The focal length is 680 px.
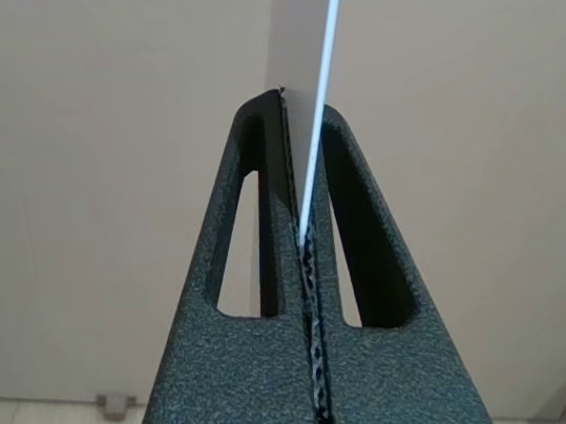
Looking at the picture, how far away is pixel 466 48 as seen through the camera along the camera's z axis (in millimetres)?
612

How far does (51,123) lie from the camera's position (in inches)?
25.92

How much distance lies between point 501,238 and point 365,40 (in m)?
0.29

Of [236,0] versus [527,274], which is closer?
[236,0]

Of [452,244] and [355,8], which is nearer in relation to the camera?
[355,8]

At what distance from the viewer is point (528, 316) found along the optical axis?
84.2 centimetres

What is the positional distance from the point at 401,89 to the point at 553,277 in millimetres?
315

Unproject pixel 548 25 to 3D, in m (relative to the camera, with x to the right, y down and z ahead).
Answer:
(0.232, -0.165, 0.600)

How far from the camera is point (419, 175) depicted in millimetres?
702

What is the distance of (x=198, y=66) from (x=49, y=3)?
147 mm

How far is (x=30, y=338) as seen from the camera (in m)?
0.86

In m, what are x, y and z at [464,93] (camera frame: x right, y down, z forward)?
(0.169, -0.112, 0.643)

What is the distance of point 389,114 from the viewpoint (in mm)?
655

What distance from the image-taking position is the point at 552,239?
76.3 centimetres

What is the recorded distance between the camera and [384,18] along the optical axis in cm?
59.2

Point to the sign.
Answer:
(306, 13)

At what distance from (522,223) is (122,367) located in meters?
0.53
